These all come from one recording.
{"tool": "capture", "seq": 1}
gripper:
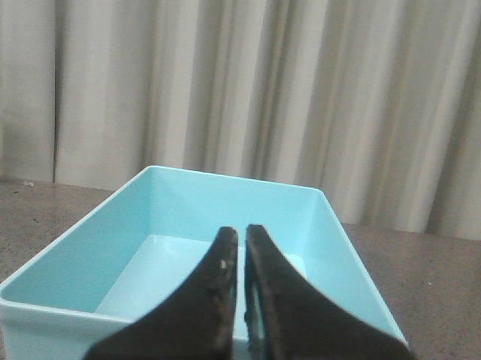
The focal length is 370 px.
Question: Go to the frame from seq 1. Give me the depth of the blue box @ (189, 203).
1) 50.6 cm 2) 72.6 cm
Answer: 1

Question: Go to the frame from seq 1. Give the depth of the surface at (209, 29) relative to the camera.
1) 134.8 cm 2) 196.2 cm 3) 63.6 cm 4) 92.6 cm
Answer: 3

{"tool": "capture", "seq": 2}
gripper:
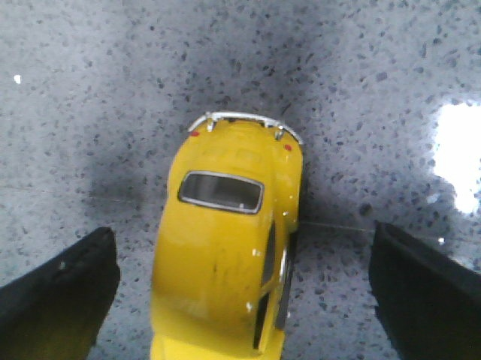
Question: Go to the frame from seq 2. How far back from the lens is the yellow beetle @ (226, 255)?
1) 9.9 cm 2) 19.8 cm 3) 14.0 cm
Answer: 1

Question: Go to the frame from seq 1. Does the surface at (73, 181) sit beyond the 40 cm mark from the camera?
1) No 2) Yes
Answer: 2

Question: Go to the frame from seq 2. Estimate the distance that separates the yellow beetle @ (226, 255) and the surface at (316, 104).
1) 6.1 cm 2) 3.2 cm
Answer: 1

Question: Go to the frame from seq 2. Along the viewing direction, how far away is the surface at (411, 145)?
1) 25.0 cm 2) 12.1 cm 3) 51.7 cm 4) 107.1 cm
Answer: 2

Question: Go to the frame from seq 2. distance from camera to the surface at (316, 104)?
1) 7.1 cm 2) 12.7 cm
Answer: 2

